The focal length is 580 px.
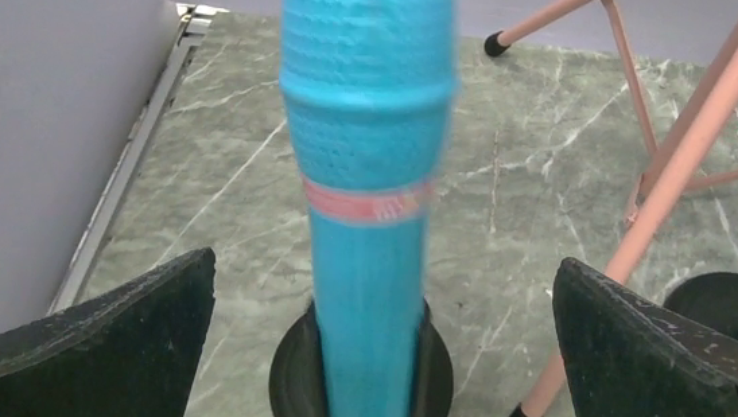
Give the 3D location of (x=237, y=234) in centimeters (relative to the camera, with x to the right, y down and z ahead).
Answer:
(-9.6, 1.9, 43.8)

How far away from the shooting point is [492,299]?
40.7 cm

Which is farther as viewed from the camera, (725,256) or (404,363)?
(725,256)

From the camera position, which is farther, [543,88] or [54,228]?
[543,88]

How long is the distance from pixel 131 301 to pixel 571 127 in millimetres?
456

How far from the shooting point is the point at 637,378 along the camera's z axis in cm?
9.3

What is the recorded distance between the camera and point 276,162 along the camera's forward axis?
477mm

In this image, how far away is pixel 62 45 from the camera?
1.400 feet

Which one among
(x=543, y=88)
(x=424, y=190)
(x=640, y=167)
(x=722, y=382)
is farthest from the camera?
(x=543, y=88)

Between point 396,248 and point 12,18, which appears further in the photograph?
point 12,18

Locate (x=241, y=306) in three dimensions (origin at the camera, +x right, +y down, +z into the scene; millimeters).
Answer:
(-86, 67, 406)

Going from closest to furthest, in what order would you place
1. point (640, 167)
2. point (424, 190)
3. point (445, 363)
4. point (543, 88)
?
point (424, 190)
point (445, 363)
point (640, 167)
point (543, 88)

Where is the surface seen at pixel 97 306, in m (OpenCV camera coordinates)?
(-0.049, 0.018, 0.108)

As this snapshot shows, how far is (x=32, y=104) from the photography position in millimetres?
402

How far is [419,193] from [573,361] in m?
0.055

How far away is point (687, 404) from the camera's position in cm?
7.7

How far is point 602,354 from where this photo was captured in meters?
0.110

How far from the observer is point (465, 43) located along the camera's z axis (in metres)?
0.558

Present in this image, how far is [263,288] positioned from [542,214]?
8.56 inches

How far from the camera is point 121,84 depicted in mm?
513

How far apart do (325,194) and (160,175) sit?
0.355 meters

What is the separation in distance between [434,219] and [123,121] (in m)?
0.290

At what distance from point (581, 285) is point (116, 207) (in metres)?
0.408
